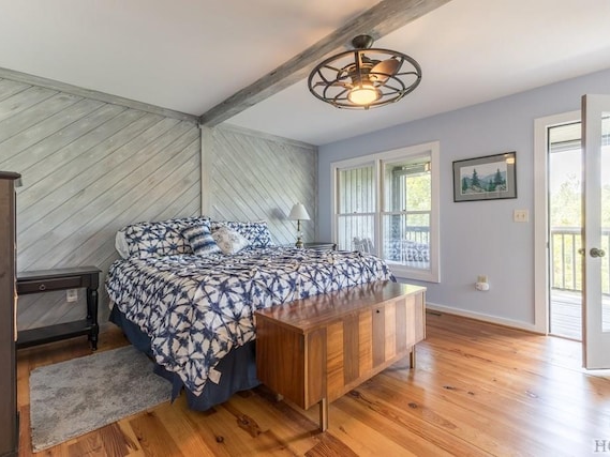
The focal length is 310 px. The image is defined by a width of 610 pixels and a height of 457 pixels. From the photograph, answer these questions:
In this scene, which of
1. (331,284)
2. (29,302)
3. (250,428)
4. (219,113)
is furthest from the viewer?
(219,113)

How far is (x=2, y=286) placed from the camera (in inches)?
53.4

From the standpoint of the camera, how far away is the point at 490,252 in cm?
321

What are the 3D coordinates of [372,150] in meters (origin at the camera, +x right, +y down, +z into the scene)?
(0.98, -1.12, 4.37)

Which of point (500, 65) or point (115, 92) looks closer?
point (500, 65)

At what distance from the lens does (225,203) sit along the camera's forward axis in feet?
13.5

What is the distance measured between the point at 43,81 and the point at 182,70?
1304 mm

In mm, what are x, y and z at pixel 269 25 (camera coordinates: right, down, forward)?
(-228, -1342, 2044)

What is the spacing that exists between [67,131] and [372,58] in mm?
2859

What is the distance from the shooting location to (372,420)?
5.44ft

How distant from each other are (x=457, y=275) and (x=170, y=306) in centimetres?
305

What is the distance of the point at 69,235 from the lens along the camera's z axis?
304 cm

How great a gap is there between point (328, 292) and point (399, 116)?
2.57 m

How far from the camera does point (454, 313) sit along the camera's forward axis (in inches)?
138

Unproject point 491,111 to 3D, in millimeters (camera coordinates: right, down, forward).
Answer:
(1983, -1238, 3170)

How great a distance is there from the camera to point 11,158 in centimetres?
276

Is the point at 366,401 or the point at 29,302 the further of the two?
the point at 29,302

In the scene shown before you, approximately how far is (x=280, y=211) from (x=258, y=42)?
8.86 ft

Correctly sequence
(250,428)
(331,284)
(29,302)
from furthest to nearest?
(29,302)
(331,284)
(250,428)

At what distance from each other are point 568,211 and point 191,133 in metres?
5.37

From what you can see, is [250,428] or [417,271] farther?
[417,271]

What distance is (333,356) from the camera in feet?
5.39

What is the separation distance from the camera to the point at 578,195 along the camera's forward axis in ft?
14.1
